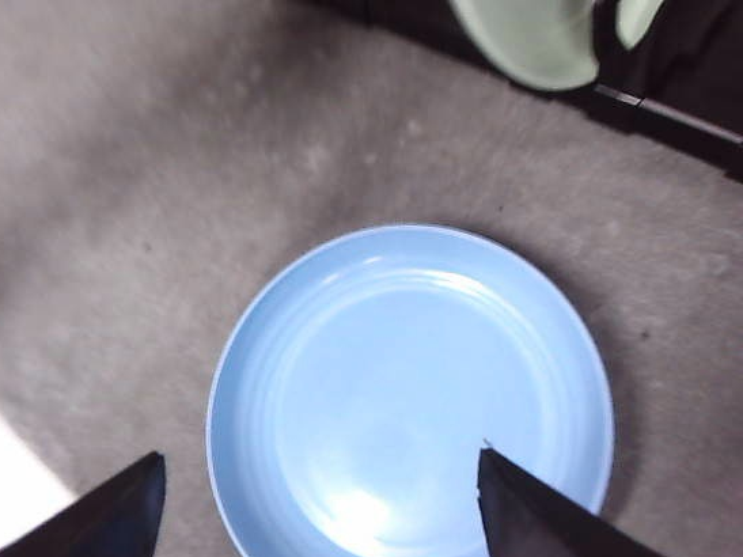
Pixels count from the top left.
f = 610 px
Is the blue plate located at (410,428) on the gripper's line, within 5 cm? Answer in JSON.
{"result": false}

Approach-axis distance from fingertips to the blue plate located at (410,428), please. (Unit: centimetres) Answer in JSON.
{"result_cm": 16.4}

